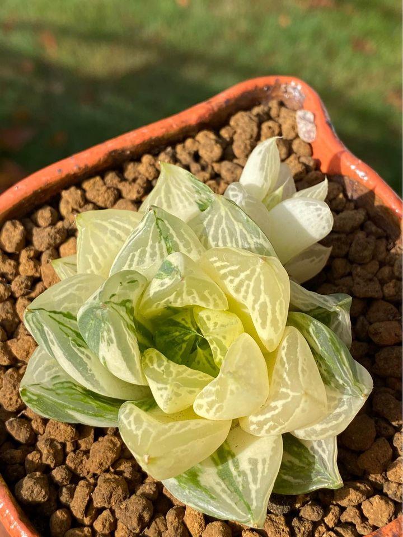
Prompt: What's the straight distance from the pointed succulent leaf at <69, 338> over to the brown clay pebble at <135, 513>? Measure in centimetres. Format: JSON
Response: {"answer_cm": 3.4}

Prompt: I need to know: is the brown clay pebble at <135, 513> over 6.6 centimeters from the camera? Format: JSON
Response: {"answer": true}

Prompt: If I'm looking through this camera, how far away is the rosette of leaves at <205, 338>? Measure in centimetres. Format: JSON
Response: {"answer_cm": 15.4}

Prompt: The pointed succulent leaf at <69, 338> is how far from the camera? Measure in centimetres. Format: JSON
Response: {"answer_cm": 14.9}

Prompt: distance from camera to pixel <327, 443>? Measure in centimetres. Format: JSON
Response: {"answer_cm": 15.3}

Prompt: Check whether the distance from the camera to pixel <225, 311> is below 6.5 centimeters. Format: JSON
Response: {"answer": false}

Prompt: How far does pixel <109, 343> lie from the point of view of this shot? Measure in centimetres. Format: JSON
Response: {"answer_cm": 14.2}

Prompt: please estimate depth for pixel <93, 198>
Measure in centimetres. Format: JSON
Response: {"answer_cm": 19.5}

